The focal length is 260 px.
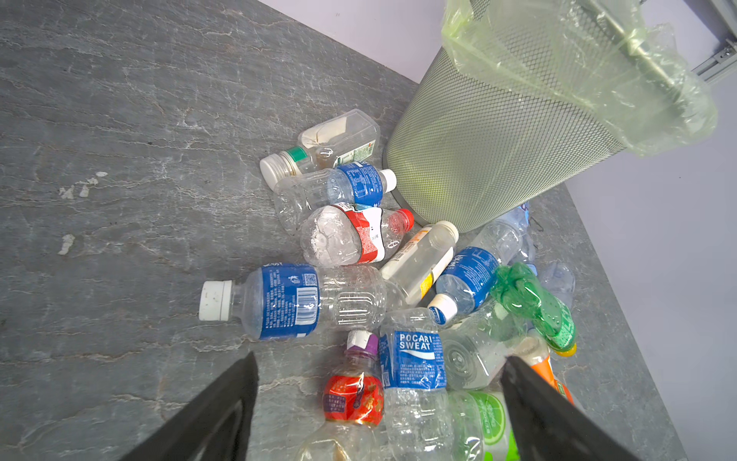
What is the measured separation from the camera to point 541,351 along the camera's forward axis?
0.338m

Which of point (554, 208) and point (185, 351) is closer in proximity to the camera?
point (185, 351)

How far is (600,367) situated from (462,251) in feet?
1.216

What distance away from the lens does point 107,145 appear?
0.264m

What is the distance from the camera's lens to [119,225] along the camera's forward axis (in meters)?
0.240

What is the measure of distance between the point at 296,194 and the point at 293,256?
0.072 metres

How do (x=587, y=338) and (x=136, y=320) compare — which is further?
(x=587, y=338)

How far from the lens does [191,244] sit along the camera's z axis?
0.852ft

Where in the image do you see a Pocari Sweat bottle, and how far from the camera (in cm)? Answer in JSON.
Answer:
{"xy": [414, 360], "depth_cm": 25.3}

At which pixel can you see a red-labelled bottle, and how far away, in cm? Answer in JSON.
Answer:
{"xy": [353, 398], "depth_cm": 22.5}

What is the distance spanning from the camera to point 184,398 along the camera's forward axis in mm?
211

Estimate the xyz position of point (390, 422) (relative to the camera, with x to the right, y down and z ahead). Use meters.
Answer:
(0.017, 0.173, 0.246)

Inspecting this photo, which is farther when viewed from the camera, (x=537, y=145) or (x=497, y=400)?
(x=497, y=400)

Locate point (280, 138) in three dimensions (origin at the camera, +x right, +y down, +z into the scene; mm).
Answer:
(-131, -116, 365)

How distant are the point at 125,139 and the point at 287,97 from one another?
211 millimetres

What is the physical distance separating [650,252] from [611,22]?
2.376 feet

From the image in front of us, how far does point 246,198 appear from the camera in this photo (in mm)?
305

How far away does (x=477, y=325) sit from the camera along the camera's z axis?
0.310m

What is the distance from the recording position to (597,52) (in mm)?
186
